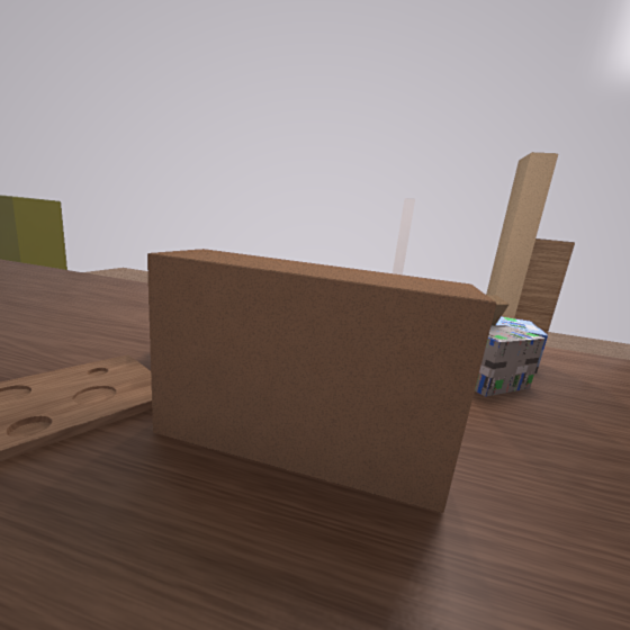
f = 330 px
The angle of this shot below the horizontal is 15 degrees.
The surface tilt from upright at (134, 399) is 88 degrees.
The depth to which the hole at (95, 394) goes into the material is 3 mm.
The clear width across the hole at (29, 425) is 28 mm.
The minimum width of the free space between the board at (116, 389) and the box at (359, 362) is 14 mm.
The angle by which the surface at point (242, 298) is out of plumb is 0 degrees.
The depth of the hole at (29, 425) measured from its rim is 6 mm.
